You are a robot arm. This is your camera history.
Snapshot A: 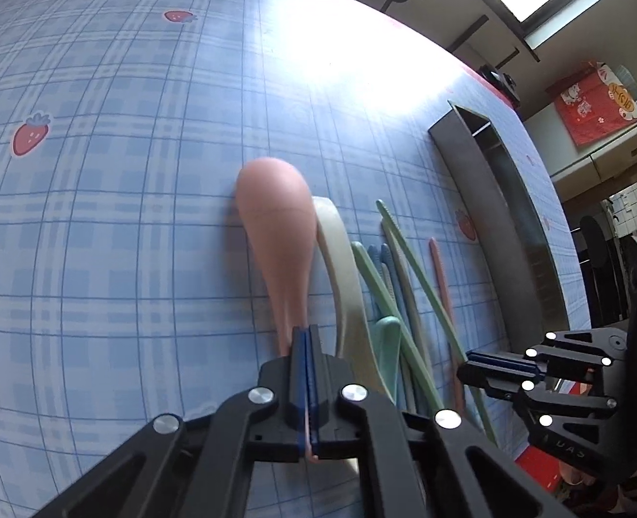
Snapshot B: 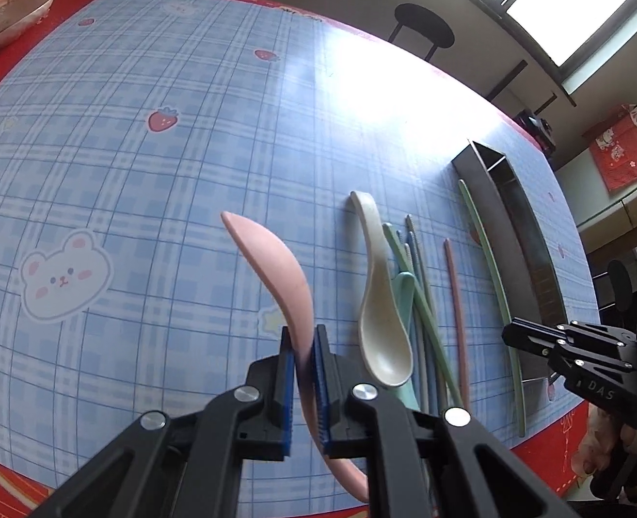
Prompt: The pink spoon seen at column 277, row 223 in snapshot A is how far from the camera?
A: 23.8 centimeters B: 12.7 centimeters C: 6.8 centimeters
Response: B

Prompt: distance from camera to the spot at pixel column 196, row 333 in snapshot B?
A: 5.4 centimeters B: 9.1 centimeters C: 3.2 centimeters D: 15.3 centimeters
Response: D

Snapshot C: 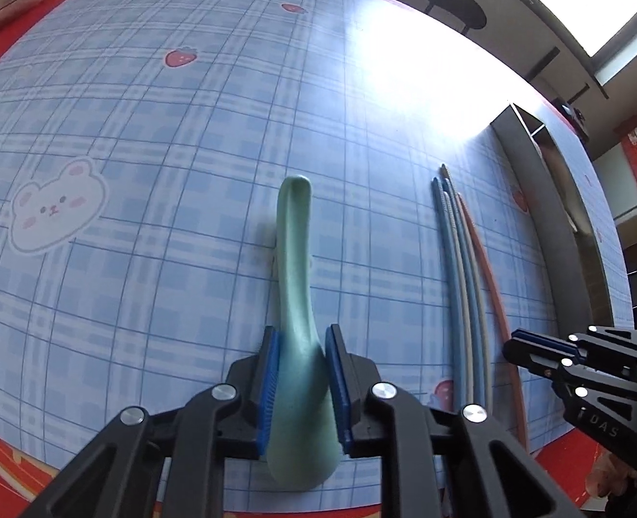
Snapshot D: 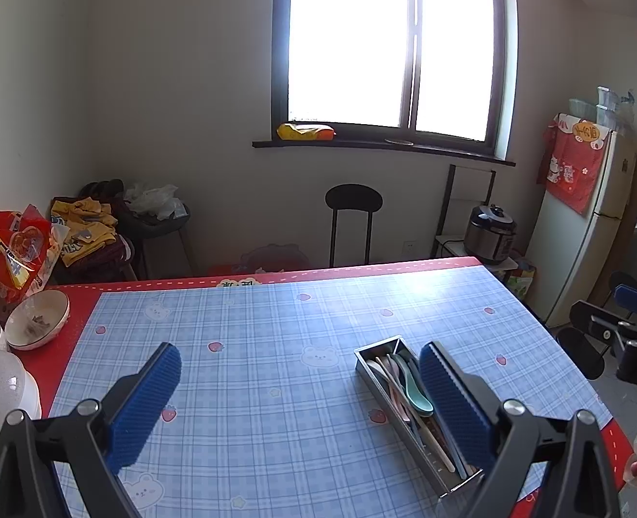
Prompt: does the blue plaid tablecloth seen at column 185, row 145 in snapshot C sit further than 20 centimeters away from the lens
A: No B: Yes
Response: A

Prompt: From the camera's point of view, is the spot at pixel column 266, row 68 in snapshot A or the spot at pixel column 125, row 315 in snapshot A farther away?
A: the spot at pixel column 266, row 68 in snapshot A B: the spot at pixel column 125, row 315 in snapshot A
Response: A

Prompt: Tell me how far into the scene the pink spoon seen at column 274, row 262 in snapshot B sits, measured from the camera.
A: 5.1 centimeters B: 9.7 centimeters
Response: B

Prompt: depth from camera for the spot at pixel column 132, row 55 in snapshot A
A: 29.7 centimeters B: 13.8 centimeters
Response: B

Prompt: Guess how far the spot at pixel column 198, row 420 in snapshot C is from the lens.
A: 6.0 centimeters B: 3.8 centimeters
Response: A

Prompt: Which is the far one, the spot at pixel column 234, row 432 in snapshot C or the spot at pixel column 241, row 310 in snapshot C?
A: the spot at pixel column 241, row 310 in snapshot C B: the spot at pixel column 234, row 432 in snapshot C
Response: A

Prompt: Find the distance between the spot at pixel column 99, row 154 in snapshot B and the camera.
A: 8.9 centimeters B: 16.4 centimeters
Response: B

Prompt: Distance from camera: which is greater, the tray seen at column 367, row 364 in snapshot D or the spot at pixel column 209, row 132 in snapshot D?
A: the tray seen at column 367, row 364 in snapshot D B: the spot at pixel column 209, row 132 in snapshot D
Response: B

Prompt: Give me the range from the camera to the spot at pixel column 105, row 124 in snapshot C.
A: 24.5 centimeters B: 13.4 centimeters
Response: B

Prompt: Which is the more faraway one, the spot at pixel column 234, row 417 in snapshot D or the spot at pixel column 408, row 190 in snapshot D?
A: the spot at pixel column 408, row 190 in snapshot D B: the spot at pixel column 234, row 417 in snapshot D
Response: A

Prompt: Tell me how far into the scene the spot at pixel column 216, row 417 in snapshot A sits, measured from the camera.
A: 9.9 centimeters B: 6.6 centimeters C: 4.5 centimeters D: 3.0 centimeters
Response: B

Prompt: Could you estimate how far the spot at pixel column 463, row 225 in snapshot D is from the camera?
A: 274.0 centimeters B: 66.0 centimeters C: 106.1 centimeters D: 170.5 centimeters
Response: D

